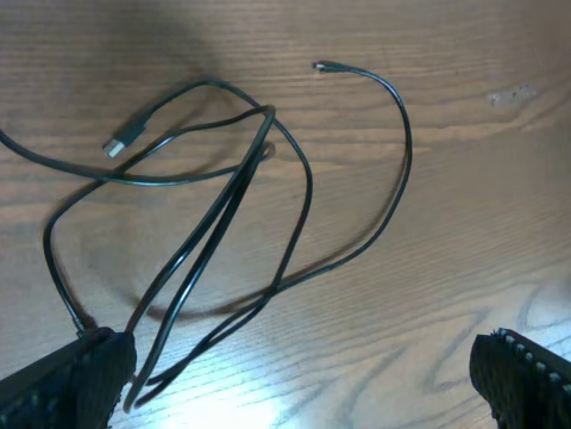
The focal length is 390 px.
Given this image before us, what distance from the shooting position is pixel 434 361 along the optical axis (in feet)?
1.23

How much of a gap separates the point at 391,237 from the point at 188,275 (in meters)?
0.19

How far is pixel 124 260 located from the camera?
11.48 inches

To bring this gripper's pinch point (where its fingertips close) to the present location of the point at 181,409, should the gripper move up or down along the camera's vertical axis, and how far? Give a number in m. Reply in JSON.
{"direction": "down", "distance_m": 0.114}

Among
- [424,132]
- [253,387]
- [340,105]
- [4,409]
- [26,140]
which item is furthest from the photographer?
[424,132]

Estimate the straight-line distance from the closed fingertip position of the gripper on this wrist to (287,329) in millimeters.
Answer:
242

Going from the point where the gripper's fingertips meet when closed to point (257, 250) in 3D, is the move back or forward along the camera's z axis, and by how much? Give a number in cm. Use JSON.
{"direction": "forward", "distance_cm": 23.0}

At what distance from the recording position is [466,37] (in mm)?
425

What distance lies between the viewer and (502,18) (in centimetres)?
44.6

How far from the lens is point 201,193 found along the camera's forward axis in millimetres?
314

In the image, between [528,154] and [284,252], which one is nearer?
[284,252]

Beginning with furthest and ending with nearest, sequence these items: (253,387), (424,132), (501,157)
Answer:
(501,157)
(424,132)
(253,387)

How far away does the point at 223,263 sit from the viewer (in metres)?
0.32

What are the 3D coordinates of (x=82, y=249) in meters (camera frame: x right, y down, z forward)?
(-0.145, 0.025, 0.284)

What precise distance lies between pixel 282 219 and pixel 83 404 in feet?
0.86

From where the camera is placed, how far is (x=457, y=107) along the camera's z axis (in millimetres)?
412

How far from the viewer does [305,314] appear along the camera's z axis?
33.5 cm

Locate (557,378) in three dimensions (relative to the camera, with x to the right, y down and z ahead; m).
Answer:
(0.049, 0.030, 0.067)

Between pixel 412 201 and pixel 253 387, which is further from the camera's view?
pixel 412 201

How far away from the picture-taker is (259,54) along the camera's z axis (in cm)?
34.0

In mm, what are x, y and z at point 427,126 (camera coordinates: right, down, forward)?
(148, -91, 396)

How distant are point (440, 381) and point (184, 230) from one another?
28.8 centimetres

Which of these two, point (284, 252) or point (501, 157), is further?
point (501, 157)

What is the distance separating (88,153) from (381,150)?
0.25 meters

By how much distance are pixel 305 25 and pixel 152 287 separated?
265 millimetres

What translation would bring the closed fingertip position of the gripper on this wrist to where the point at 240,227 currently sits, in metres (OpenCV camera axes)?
(-0.041, -0.024, 0.227)

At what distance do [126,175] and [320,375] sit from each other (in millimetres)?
230
